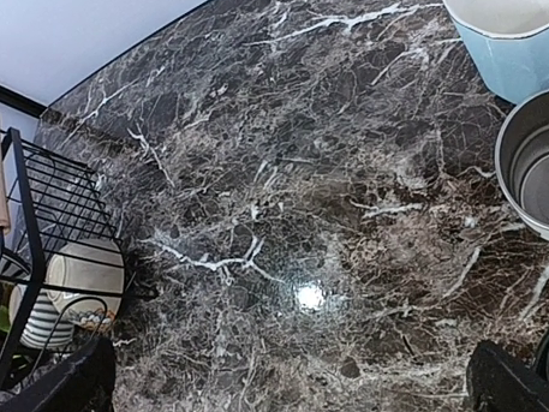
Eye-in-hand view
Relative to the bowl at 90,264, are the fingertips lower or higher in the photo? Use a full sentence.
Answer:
In the photo, the fingertips appear lower than the bowl at 90,264.
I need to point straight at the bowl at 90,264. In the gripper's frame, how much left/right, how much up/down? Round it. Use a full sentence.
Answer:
Aligning the claw with the bowl at 90,264 in the end effector's frame takes 0.22 m left and 0.19 m down.
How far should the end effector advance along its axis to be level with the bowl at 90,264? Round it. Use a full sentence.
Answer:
The approach depth from the fingertips to the bowl at 90,264 is about 0.25 m.
